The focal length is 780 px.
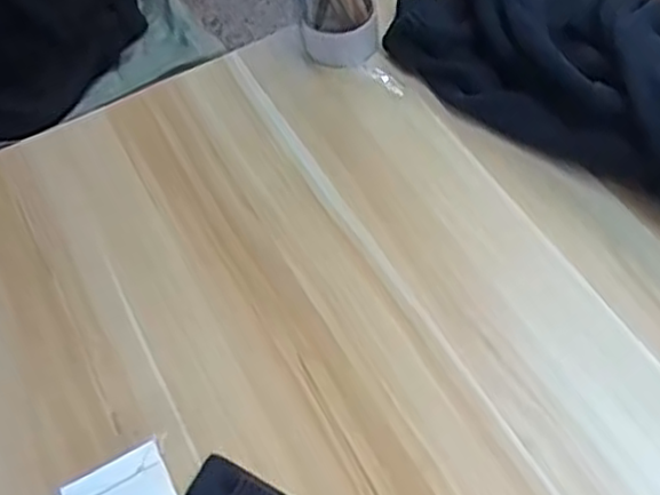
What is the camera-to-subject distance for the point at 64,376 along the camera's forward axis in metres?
0.69

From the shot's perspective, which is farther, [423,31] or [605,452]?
[423,31]

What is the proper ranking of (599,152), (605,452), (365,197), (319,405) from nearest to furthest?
(605,452), (319,405), (599,152), (365,197)

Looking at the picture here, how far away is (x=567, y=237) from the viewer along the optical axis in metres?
0.72

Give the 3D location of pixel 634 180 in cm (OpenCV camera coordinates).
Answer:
(27.8, -6.1, 69.4)

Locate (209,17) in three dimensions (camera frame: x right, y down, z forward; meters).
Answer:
(-0.307, -0.592, 2.029)

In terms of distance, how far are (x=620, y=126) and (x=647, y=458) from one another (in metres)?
0.30

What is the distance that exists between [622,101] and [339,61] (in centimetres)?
31.6

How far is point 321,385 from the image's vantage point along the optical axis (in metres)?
0.65

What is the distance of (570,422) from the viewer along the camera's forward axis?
1.952 ft

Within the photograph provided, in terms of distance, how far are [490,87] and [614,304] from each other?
0.823 ft

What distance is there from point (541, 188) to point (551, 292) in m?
0.15

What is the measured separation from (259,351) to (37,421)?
0.19 metres

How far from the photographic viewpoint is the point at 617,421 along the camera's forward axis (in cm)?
58.1

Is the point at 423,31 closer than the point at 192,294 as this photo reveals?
No

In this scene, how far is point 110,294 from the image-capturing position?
68.7 centimetres

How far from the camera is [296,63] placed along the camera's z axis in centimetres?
88.7

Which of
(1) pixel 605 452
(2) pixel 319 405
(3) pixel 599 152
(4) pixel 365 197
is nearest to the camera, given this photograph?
(1) pixel 605 452

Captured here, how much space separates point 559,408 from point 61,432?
0.40 meters

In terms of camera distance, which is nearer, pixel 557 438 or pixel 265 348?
pixel 557 438

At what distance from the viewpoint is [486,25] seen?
31.77 inches

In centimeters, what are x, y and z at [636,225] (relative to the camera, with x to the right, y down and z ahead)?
(27.8, -2.0, 69.2)

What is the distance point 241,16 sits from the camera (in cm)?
208.5
